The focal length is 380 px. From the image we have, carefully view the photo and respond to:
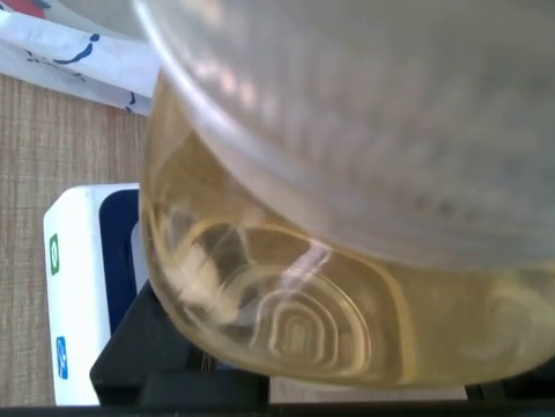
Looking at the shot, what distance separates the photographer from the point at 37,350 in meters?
0.180

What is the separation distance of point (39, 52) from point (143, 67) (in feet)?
0.137

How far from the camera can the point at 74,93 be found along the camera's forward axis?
0.215 m

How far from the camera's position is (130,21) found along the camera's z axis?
0.261 meters

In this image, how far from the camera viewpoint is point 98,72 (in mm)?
174

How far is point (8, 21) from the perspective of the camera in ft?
0.502

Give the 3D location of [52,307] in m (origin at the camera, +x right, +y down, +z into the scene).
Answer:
(-0.102, 0.045, 0.174)

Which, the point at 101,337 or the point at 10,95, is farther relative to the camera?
the point at 10,95

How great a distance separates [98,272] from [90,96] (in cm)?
11.5

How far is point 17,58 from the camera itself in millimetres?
193

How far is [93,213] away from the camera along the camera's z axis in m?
0.160

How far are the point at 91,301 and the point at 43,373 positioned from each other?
0.201 feet

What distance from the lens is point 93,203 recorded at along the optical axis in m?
0.161

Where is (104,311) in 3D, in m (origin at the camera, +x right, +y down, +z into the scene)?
(-0.068, 0.041, 0.151)

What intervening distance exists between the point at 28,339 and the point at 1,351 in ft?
0.034

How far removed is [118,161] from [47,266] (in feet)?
0.243

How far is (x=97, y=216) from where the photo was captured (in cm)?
16.1

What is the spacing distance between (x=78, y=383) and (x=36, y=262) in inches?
2.80

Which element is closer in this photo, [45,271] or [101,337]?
[101,337]

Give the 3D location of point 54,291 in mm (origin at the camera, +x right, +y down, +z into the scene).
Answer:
(-100, 37, 172)
